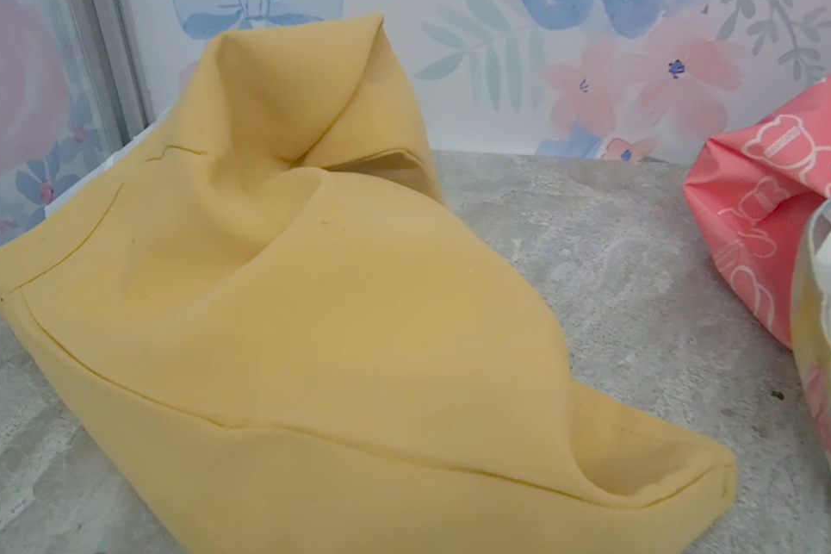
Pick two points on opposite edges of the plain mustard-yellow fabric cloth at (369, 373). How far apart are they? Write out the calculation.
Real span: about 14.4 cm
Edge pixels: (172, 533), (507, 263)
Span in the image = sqrt((507 - 172)^2 + (533 - 263)^2) = 430 px
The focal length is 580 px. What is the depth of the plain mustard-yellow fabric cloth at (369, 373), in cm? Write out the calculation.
Distance = focal length * real span / span in the image = 580 * 14.4 / 430 = 19.4 cm
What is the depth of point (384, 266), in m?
0.205
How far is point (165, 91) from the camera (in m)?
0.515
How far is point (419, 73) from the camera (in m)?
0.472
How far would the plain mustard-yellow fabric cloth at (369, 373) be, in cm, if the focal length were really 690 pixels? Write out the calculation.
Distance = focal length * real span / span in the image = 690 * 14.4 / 430 = 23.1 cm
